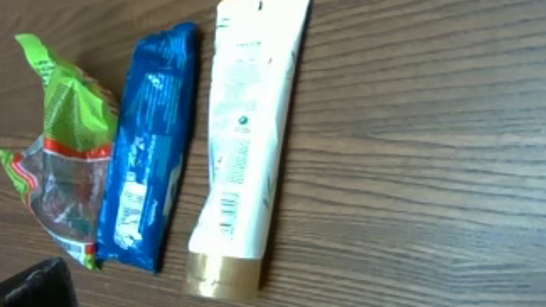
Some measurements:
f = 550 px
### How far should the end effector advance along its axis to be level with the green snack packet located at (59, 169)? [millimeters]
264 millimeters

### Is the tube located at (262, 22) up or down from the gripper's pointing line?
down

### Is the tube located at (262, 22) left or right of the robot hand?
left

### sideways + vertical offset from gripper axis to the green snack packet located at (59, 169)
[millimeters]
left: 204 millimeters, down: 148 millimeters

